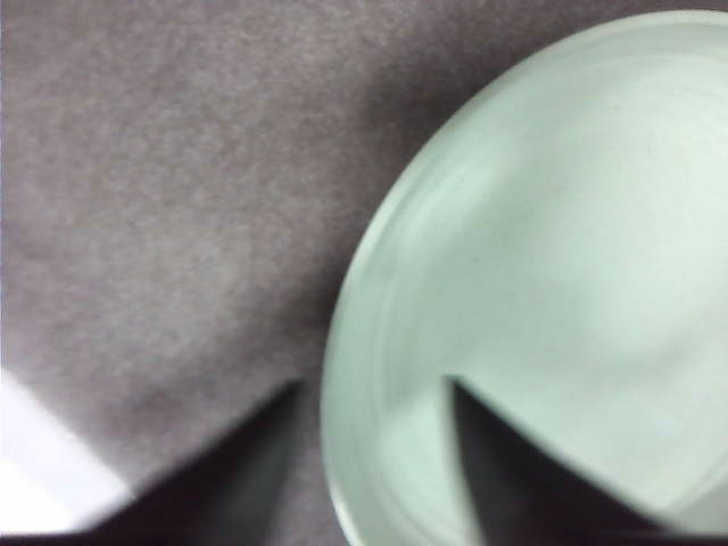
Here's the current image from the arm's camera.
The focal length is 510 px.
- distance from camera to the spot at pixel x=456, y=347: 15.3 centimeters
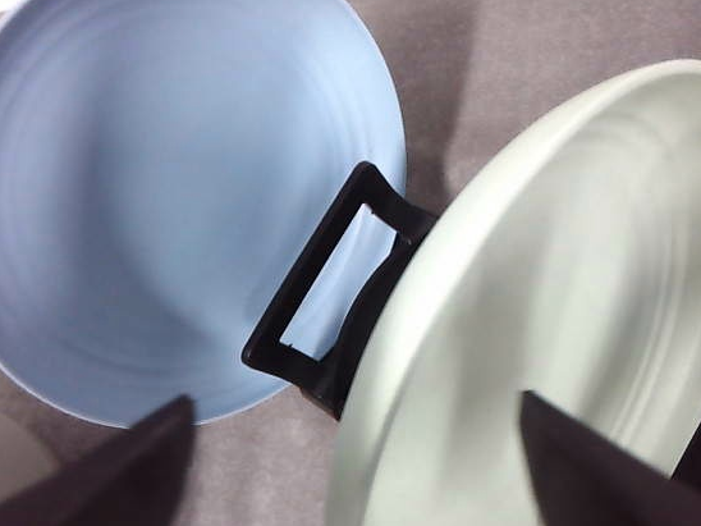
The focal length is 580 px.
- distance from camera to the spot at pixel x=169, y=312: 26.2 centimeters
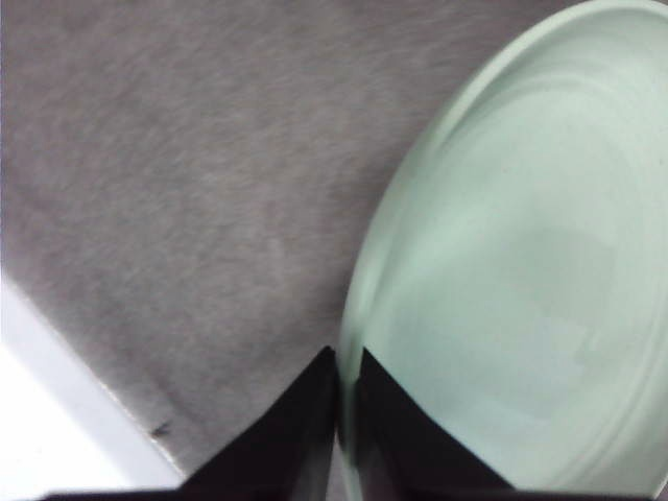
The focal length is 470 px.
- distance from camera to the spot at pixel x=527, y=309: 16.8 centimeters
